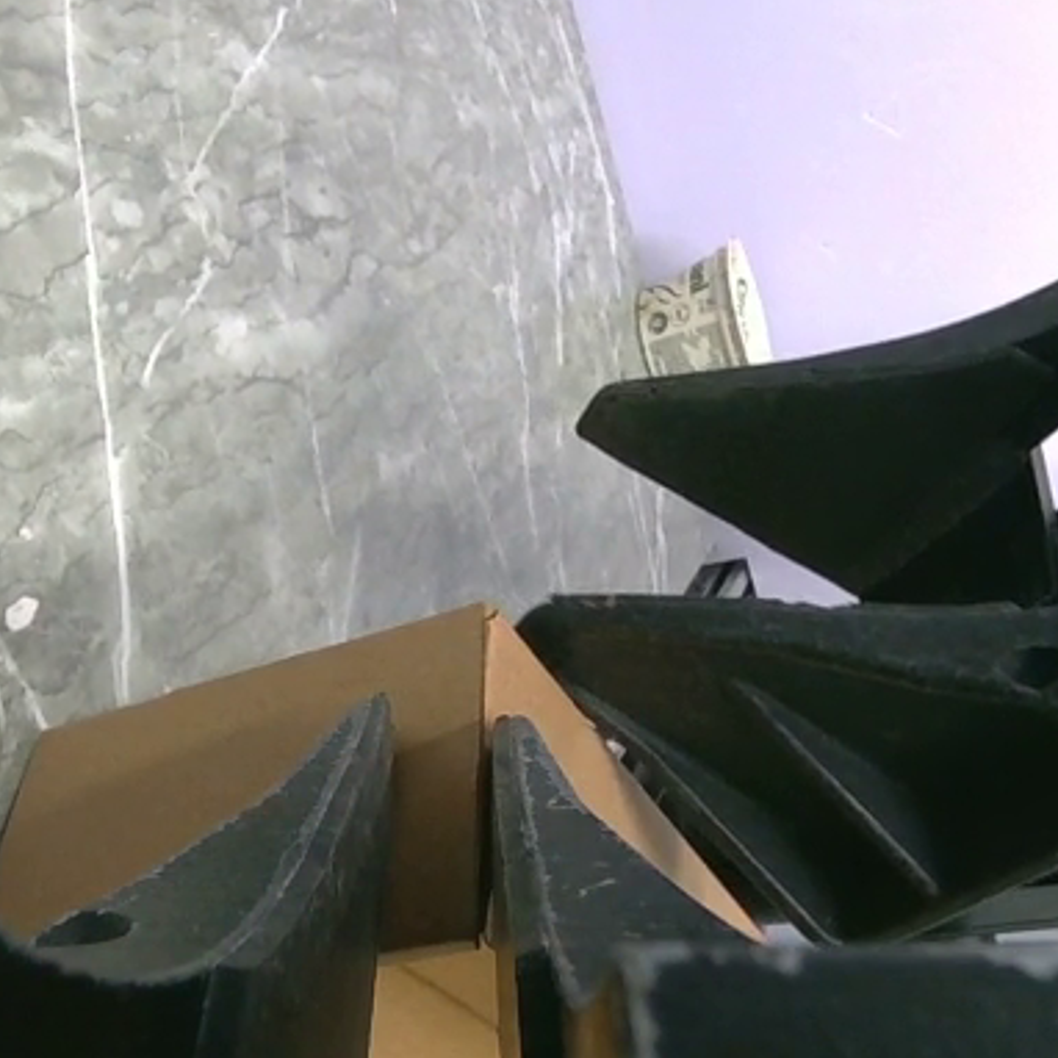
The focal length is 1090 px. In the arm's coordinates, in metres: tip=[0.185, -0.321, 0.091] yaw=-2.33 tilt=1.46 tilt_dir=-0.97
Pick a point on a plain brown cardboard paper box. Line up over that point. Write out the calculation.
Plain brown cardboard paper box: at (131, 785)
Where the gripper would land: (188, 774)
Offset right in the image ≈ 0.000 m
Offset up in the image ≈ 0.000 m
Image right, in the arm's axes = (cos(yaw), sin(yaw)) = (cos(-2.33), sin(-2.33)) = (-0.688, -0.725)
Image up, in the arm's axes = (-sin(yaw), cos(yaw)) = (0.725, -0.688)
Move = offset right × image right + offset up × image up = 0.000 × (-0.688, -0.725) + 0.000 × (0.725, -0.688) = (0.000, 0.000) m
Target = tip + move = (0.185, -0.321) + (0.000, 0.000) = (0.185, -0.321) m
Length of the move = √(0.000² + 0.000²) = 0.000 m
Lined up to begin with (within 0.02 m)? 0.000 < 0.02, so yes
